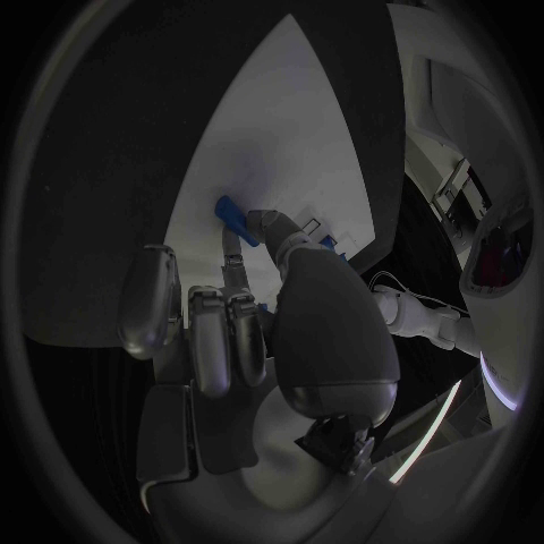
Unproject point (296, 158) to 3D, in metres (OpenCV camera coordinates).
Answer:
(0.022, -0.072, 0.106)

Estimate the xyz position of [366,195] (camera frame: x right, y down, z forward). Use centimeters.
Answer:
(13.8, -8.5, 17.7)

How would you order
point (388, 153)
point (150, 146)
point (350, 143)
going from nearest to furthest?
point (150, 146), point (350, 143), point (388, 153)

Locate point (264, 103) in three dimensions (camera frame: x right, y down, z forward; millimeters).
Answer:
(-2, -80, 69)

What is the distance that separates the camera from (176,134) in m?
0.064

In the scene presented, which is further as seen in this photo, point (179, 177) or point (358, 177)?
point (358, 177)

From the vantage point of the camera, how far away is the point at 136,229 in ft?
0.312

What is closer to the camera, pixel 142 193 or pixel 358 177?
pixel 142 193

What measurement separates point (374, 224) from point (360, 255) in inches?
5.69

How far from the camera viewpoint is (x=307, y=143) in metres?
0.099

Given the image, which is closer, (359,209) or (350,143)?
(350,143)

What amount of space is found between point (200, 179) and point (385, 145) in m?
0.191

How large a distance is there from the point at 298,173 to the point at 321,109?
4.7 cm

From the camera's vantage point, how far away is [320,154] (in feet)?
0.360

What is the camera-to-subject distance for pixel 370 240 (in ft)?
1.056

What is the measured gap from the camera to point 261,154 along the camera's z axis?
0.312 ft

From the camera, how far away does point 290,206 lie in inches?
5.76

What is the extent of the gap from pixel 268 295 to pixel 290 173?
23.5 cm

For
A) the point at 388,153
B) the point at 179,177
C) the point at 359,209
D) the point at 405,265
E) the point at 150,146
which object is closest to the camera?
the point at 150,146

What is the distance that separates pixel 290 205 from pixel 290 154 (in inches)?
1.86

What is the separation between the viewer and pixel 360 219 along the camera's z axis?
0.221 meters

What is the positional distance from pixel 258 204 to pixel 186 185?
6.3 cm

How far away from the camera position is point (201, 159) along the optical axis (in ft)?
0.266
